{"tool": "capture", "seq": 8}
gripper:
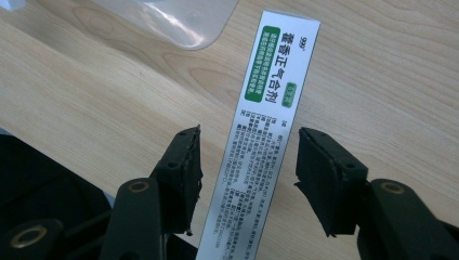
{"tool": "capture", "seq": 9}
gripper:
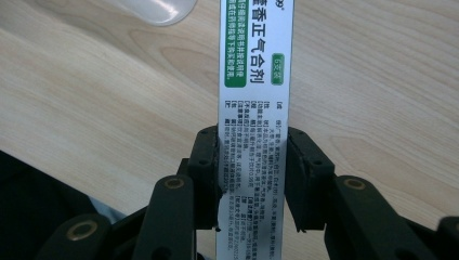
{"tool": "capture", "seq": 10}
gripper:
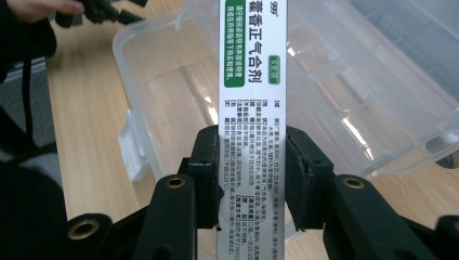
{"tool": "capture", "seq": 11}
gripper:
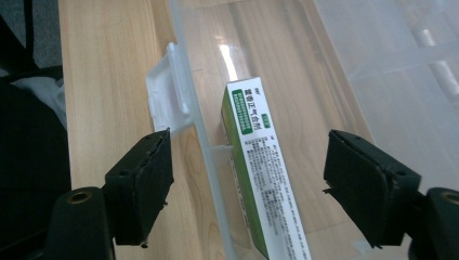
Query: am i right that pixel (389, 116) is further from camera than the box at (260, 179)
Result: Yes
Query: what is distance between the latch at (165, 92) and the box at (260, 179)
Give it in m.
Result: 0.118 m
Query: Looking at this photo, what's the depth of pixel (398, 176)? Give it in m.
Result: 0.064 m
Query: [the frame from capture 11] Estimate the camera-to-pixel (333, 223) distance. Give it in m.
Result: 0.249 m
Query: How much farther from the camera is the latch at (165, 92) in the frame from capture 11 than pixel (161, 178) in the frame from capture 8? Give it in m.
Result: 0.144 m
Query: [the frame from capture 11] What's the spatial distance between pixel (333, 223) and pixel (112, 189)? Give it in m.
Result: 0.247 m
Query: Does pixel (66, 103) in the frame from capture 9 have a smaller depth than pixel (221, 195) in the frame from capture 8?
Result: No
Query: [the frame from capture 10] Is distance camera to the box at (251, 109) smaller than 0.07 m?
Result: No
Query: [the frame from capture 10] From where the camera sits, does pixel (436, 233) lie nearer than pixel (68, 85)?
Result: Yes
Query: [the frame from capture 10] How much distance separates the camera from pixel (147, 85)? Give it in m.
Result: 0.401 m
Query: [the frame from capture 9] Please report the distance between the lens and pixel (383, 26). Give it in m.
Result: 0.173 m
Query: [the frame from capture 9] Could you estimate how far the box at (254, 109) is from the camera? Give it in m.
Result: 0.089 m
